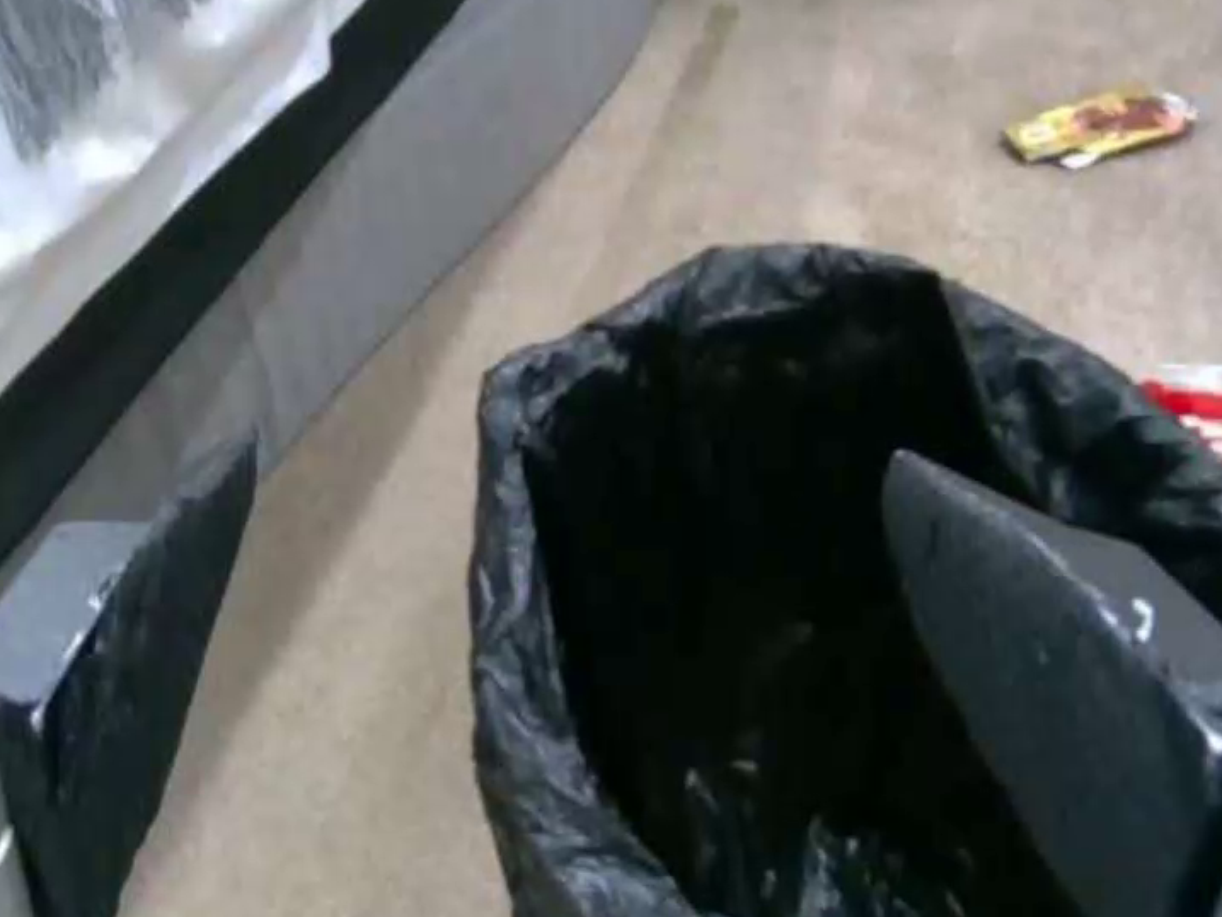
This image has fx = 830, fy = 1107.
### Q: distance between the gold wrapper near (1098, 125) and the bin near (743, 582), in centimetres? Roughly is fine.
I get 77 centimetres.

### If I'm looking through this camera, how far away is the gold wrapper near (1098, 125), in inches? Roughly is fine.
Around 35 inches.

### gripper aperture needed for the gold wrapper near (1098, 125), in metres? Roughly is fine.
The gold wrapper near (1098, 125): about 0.07 metres.

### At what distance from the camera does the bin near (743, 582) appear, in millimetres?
I'd say 424 millimetres.

